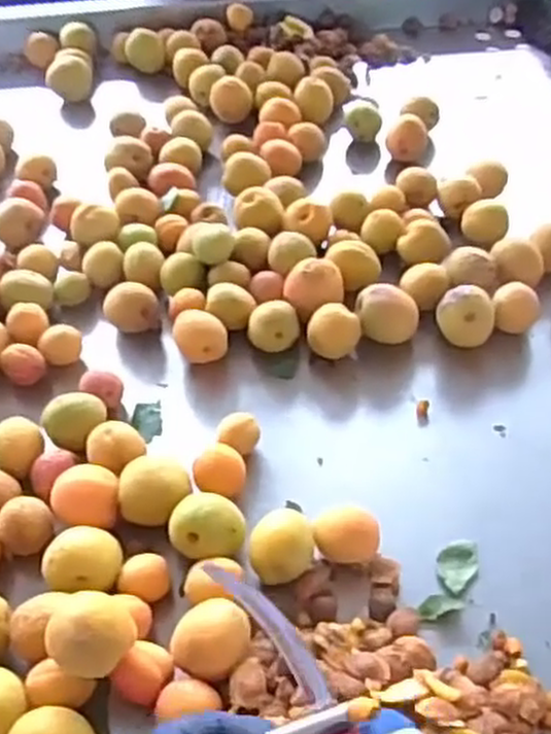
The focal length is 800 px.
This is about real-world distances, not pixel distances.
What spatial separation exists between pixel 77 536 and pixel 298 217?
35.8 centimetres

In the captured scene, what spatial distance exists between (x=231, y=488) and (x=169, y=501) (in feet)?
0.156

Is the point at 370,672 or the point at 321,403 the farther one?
the point at 321,403

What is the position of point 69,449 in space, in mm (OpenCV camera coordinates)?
(-144, 58, 565)

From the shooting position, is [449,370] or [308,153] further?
[308,153]

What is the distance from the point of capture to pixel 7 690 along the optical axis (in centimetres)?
43.2

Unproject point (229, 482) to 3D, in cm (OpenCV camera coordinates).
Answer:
(-3.2, 7.9, 54.6)

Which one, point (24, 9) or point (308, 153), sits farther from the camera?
point (24, 9)

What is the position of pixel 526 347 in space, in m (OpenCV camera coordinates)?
(0.213, -0.017, 0.673)

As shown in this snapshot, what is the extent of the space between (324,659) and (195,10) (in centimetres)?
81.4

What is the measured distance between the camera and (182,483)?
52.7 centimetres

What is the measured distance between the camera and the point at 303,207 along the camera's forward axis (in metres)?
0.715

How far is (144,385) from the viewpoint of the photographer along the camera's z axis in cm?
65.5

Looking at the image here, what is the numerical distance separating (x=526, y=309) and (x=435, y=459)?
0.164 metres

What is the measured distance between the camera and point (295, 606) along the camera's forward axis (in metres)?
0.487

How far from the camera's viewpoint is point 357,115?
935mm

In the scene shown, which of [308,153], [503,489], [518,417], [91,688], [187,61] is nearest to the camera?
[91,688]

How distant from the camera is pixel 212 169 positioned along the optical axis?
0.844 metres

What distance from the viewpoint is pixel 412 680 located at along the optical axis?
43.5cm

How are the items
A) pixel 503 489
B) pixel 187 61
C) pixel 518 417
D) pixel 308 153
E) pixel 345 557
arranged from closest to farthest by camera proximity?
pixel 345 557 → pixel 503 489 → pixel 518 417 → pixel 308 153 → pixel 187 61

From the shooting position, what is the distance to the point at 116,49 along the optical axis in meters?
1.007

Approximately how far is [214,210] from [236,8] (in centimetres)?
38.0

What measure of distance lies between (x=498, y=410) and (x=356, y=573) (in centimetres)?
19.1
